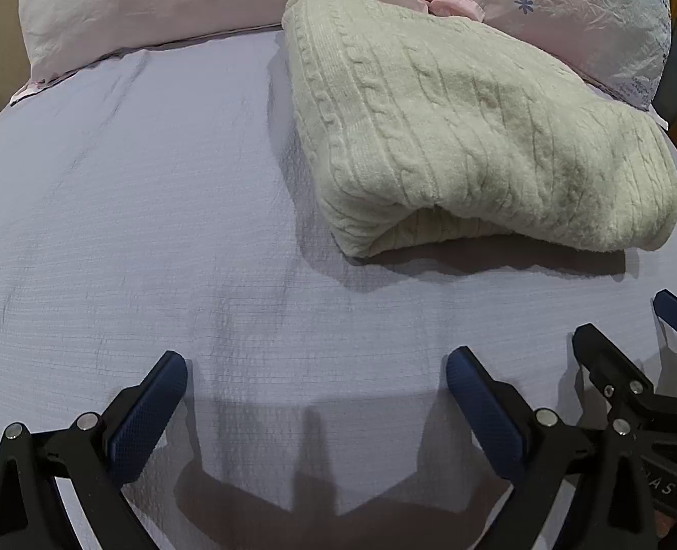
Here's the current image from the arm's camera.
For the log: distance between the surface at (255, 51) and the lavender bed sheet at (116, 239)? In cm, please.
20.2

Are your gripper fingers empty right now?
Yes, there is nothing held between your gripper fingers.

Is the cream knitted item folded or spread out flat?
It is folded into a bundle.

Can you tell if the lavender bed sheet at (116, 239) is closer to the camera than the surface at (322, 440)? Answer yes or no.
No

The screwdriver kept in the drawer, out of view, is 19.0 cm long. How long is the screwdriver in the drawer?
19.0 cm

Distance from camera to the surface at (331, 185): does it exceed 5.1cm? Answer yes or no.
Yes

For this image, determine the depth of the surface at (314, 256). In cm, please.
13.6

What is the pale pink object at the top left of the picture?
A pillow.

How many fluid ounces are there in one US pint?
16 fluid ounces

